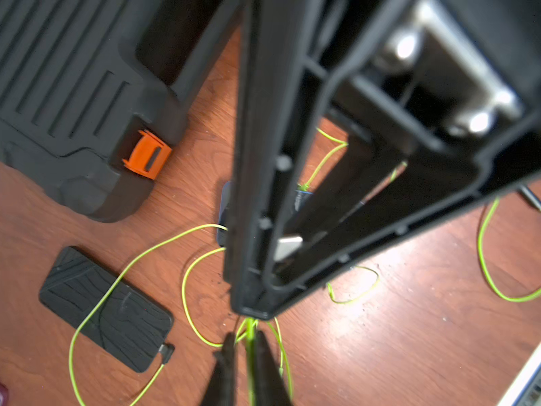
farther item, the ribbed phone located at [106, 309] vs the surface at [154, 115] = The ribbed phone located at [106, 309].
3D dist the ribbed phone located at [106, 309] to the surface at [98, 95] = 21.1 cm.
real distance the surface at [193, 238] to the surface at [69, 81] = 17.5 cm.
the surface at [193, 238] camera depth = 25.0 cm.
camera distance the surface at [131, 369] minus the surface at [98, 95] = 5.3 cm.
